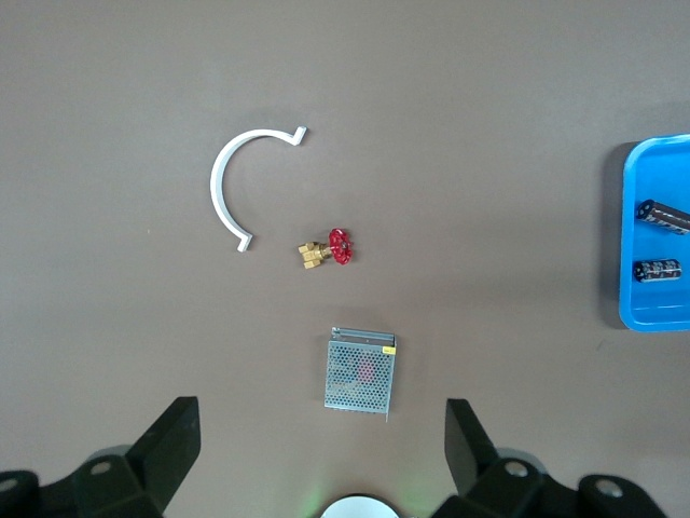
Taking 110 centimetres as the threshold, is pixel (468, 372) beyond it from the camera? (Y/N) N
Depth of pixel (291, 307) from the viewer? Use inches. 25.6 inches
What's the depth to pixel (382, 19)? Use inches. 21.8 inches
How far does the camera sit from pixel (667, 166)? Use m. 0.559 metres
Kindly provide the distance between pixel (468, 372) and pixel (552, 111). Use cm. 39.4 centimetres
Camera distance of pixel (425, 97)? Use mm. 569 millimetres
